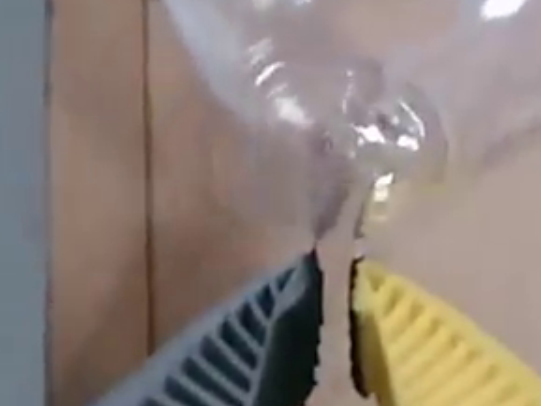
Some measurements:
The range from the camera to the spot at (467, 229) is 0.15 meters.
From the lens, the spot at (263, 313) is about 0.12 meters away.
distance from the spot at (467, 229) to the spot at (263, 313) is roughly 0.05 meters
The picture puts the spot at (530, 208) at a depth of 0.15 meters.
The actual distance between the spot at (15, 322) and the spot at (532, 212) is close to 0.09 meters.
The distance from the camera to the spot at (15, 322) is 0.15 meters.
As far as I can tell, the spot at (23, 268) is 0.15 meters from the camera.
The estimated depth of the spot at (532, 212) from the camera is 0.15 meters.
